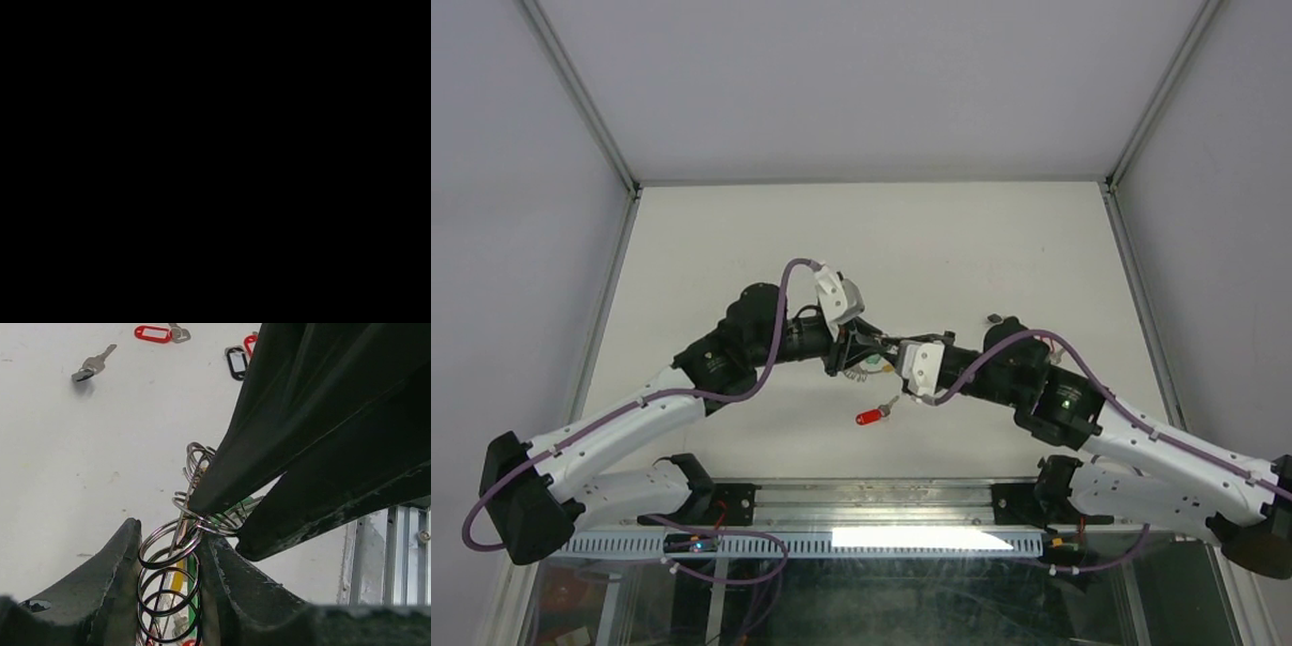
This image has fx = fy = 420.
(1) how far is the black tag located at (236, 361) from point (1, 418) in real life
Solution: 280 mm
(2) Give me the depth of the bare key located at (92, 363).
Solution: 484 mm
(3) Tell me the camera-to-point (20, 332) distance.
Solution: 496 mm
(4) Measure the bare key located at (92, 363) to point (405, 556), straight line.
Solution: 397 mm
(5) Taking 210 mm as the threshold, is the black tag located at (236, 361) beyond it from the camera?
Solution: yes
